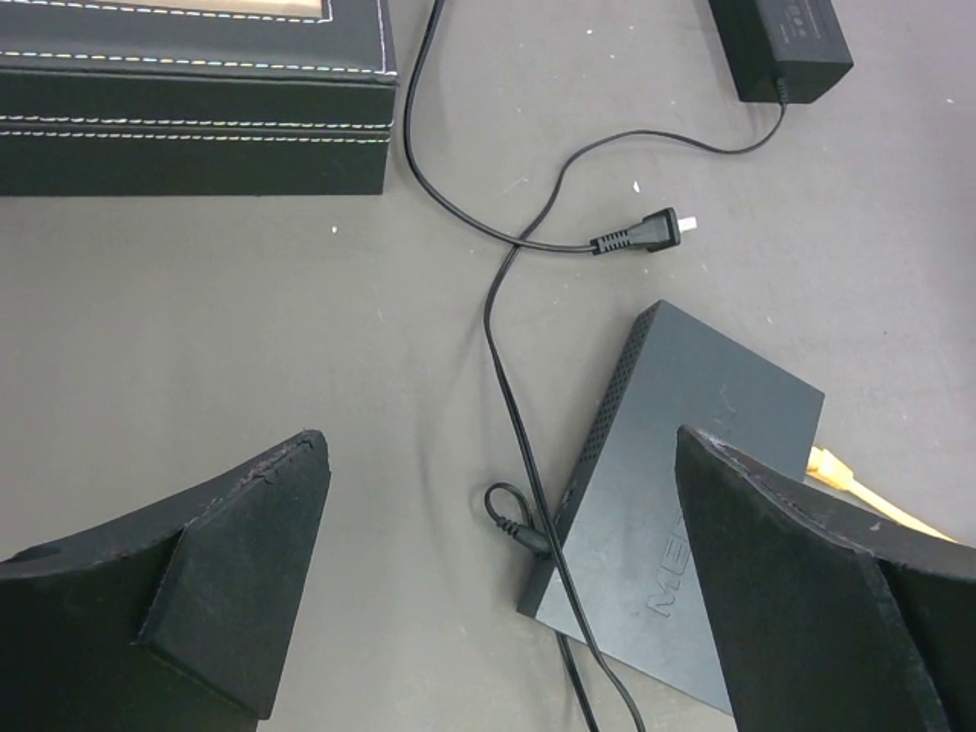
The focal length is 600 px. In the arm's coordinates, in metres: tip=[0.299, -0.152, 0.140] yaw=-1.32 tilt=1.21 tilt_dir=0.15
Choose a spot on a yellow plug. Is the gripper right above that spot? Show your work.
Yellow plug: pixel (825, 465)
Spot straight below the gripper: (430, 498)
Error right in the image ≈ 0.196 m
Error up in the image ≈ 0.019 m
Image right, in the arm's axes = (cos(yaw), sin(yaw)) = (cos(-1.32), sin(-1.32)) = (0.248, -0.969)
Image up, in the arm's axes = (-sin(yaw), cos(yaw)) = (0.969, 0.248)
Move = error right × image right + error up × image up = 0.196 × (0.248, -0.969) + 0.019 × (0.969, 0.248) = (0.067, -0.185) m
Target = tip + move = (0.299, -0.152) + (0.067, -0.185) = (0.366, -0.337) m
Distance to move = √(0.067² + (-0.185)²) = 0.197 m
Lined up (within 0.02 m)? 0.197 ≥ 0.02, so no
